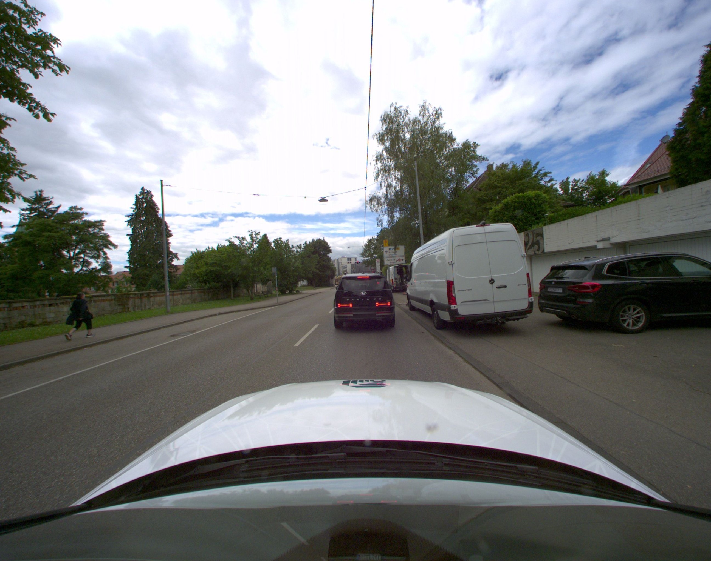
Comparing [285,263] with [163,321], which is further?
[285,263]

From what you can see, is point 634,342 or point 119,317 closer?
point 634,342

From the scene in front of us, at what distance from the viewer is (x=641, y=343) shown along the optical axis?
4768 mm

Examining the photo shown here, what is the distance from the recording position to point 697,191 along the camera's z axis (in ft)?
23.8

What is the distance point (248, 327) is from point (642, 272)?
1097 centimetres

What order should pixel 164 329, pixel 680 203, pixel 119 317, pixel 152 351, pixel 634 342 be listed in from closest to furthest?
1. pixel 634 342
2. pixel 152 351
3. pixel 680 203
4. pixel 164 329
5. pixel 119 317

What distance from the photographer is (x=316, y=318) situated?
10.3 m

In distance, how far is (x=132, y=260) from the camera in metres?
45.4

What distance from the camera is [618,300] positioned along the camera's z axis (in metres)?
5.61

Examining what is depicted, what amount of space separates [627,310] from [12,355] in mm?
15156

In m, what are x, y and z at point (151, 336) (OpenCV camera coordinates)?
(-7.40, 2.03, 9.44)

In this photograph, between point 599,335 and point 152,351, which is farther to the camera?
point 152,351

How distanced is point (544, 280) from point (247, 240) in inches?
962

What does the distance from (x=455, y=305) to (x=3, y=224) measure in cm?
1534

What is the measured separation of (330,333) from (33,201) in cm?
1082

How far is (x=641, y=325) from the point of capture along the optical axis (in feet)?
19.2

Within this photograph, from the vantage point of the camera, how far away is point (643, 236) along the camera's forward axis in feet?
28.7

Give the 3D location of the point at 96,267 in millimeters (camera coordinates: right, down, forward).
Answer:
(-44931, -1959, 45199)

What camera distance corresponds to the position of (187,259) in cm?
3157

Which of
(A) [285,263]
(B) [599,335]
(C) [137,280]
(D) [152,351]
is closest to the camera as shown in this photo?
(B) [599,335]

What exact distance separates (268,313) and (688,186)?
1626 centimetres

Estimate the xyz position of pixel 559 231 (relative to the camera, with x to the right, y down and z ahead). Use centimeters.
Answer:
(927, -218, 1238)

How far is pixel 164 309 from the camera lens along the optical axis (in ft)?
60.0
